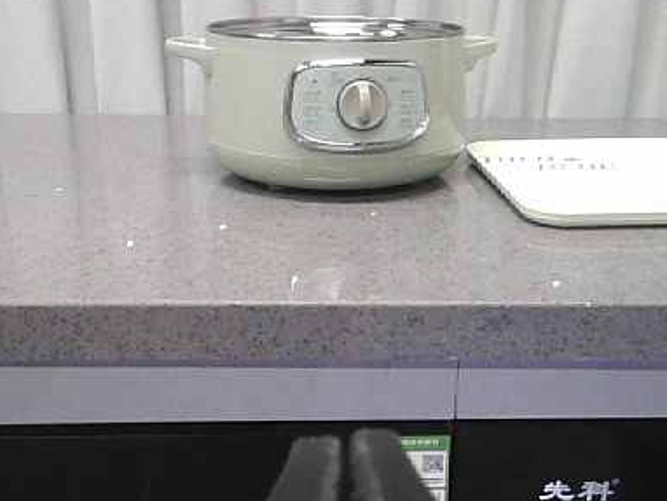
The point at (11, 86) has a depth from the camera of 1119 mm.
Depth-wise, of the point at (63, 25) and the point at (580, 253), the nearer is the point at (580, 253).
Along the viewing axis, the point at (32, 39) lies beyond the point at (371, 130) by 397 mm.
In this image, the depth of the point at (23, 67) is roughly 1113 mm.
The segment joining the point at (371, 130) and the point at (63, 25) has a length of 583 mm.
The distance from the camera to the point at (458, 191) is 768 mm.
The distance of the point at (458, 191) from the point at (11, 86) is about 648 mm.
